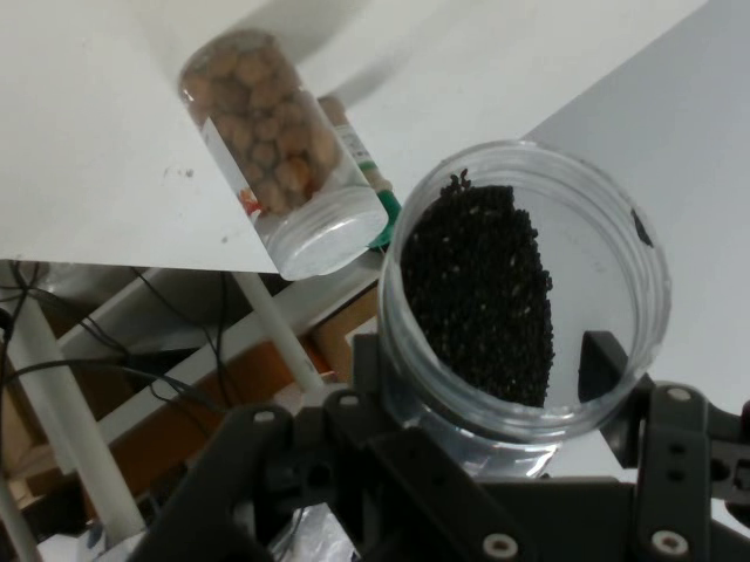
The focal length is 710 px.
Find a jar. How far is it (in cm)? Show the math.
Location: (313, 210)
Edges: (216, 39), (344, 263)
Size in the image = sqrt((344 - 216)**2 + (263 - 39)**2) = 258 px
Real size ~ 13.5 cm
Distance from the camera = focal length * real size / size in the image = 710 * 13.5 / 258 = 37.2 cm
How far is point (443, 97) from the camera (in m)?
0.579
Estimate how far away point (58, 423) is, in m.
0.820
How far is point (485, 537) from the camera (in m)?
0.093
